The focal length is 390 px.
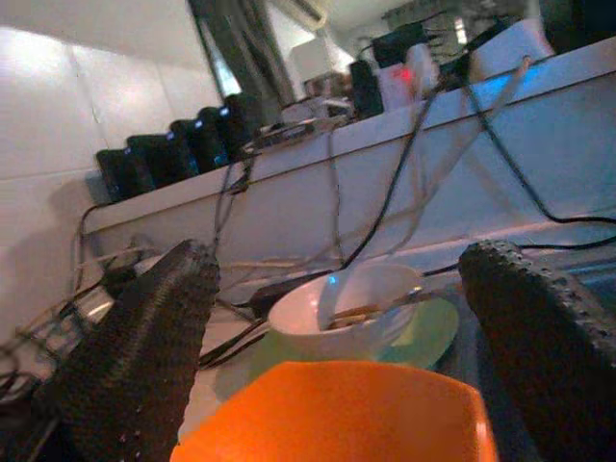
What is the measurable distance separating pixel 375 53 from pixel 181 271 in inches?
22.08

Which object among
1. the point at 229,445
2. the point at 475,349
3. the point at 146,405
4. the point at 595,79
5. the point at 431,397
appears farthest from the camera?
the point at 595,79

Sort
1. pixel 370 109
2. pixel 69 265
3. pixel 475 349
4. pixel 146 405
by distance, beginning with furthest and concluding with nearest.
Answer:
pixel 69 265
pixel 370 109
pixel 475 349
pixel 146 405

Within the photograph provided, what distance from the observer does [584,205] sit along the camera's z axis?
474 millimetres

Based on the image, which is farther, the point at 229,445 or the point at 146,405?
the point at 229,445

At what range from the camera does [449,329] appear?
382 mm

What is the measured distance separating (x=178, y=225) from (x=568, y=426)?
27.46 inches

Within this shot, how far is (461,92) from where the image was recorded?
0.471 metres

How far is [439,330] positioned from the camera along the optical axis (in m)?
0.392

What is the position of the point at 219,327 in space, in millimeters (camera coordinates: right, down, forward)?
(-142, 152, 614)

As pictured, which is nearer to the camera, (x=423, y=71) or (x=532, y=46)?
(x=532, y=46)

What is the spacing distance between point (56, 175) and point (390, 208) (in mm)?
647

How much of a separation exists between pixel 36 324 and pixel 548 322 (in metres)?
0.792

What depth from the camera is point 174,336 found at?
0.074m

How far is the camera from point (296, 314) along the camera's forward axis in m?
0.437

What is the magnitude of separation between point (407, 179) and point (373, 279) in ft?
0.522

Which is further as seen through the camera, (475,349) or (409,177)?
(409,177)

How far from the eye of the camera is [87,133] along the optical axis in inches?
33.11

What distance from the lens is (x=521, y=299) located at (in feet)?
0.250

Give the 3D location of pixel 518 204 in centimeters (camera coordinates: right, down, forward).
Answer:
(26.6, -3.4, 49.4)

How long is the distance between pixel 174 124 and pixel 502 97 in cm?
54.4

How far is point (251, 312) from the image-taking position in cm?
62.2

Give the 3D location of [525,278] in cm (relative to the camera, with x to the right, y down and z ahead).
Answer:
(4.3, 0.9, 7.7)
